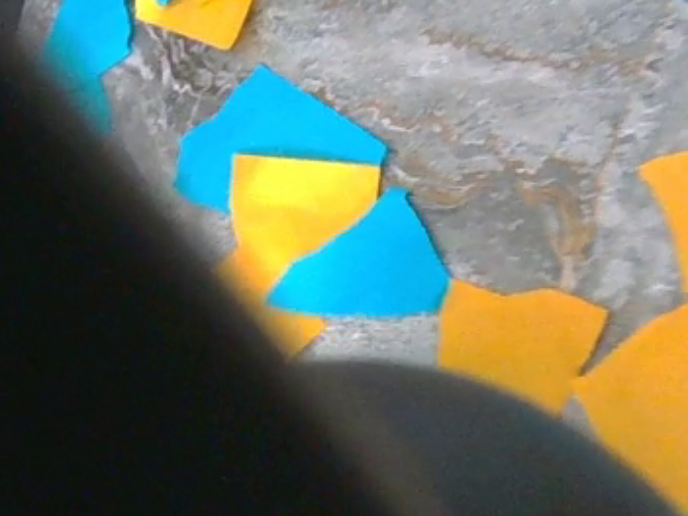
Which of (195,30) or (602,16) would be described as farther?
(195,30)

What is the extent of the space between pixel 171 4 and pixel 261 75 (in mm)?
68

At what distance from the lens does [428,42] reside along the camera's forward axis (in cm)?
25.5

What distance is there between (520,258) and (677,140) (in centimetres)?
5.4

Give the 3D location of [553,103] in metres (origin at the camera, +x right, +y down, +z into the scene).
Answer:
(0.063, -0.047, 0.228)

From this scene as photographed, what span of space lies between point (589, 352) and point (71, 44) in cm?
28.5

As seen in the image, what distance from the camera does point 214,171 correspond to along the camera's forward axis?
11.83 inches

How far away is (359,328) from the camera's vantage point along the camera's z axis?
25.5 cm

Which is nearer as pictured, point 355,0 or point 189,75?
point 355,0

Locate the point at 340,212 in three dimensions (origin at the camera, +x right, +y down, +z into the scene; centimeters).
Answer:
(-0.1, -1.6, 26.3)

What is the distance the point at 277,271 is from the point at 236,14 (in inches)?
4.30

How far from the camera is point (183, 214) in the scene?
1.006 feet

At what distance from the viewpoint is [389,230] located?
25.3 cm

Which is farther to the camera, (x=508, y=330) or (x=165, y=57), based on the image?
(x=165, y=57)

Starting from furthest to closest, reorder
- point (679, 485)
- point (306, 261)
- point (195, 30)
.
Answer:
point (195, 30)
point (306, 261)
point (679, 485)

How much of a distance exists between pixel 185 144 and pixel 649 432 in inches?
8.02

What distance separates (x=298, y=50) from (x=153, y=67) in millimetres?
80

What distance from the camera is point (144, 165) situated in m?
0.326

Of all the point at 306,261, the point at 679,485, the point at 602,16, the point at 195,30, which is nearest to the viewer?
the point at 679,485

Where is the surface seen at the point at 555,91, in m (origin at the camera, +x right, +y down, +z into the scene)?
(0.064, -0.050, 0.228)

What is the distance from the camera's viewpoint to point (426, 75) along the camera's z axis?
254 mm

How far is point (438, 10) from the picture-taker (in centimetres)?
25.5

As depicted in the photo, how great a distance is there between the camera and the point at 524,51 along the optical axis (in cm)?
23.5
